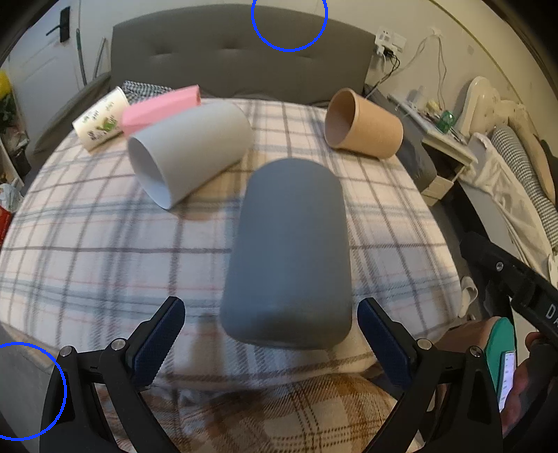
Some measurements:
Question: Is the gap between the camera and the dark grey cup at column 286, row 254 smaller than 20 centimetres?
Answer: yes

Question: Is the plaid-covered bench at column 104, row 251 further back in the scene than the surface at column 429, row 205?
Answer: no

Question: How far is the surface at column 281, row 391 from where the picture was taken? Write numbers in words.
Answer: eleven centimetres

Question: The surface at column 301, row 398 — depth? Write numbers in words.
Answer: ten centimetres

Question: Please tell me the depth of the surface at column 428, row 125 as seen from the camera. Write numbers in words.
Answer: sixty-four centimetres

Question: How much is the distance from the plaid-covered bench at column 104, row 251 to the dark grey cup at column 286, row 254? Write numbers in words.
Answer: fifteen centimetres

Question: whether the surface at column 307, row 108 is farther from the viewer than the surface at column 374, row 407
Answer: yes

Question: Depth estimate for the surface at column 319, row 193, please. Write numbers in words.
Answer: twelve centimetres

